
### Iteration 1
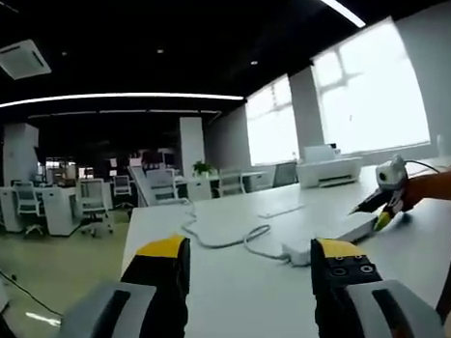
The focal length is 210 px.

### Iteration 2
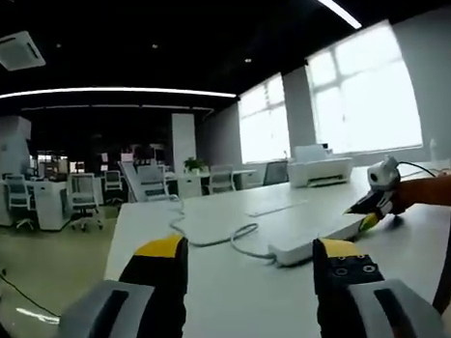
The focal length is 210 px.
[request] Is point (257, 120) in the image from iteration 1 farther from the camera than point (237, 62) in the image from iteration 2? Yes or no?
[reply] Yes.
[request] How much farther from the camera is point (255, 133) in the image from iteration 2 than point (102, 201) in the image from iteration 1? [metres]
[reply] 1.8 m.
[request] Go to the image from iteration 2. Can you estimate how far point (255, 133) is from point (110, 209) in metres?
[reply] 4.0 m.
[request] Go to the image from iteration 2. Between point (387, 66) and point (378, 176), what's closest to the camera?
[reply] Point (378, 176).
